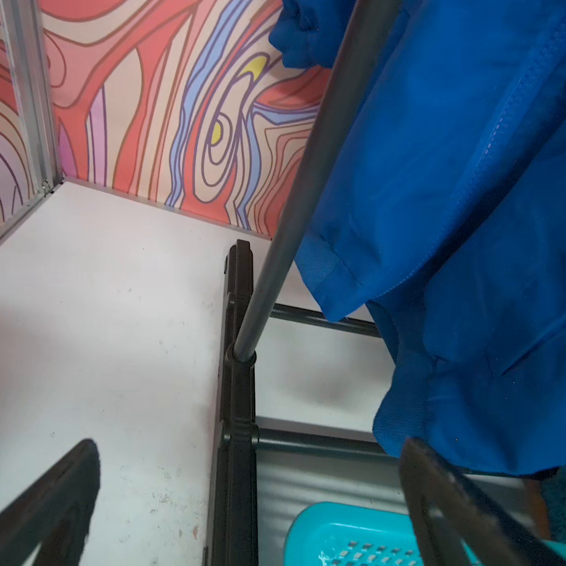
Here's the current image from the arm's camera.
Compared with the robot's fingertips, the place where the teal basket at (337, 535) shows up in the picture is lower.
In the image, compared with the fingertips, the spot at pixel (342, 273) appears higher.
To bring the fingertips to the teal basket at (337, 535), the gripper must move 5.8 centimeters to the right, 14.6 centimeters down and 5.2 centimeters forward.
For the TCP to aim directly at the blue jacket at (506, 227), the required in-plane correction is 14.8 centimeters to the right and 3.1 centimeters up.
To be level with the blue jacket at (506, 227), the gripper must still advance 11.2 centimeters.
